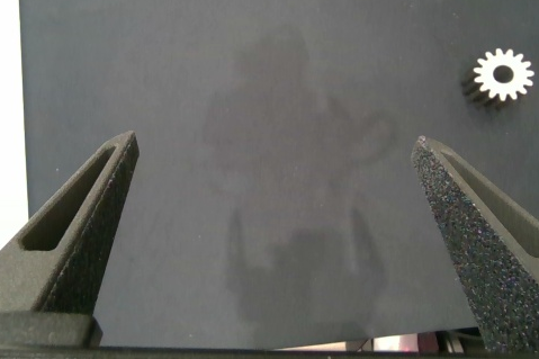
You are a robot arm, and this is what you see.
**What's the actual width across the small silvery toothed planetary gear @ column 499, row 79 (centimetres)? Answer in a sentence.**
I'd say 3.9 cm.

